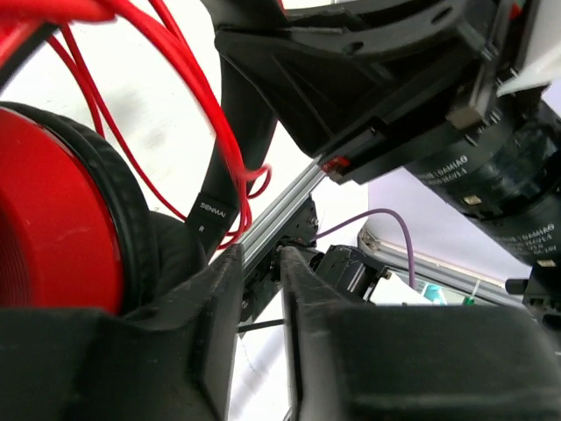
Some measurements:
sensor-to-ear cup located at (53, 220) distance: 3.0 inches
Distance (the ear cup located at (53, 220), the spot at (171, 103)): 9.3 inches
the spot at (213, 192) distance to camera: 8.7 inches
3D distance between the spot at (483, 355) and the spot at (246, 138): 7.4 inches
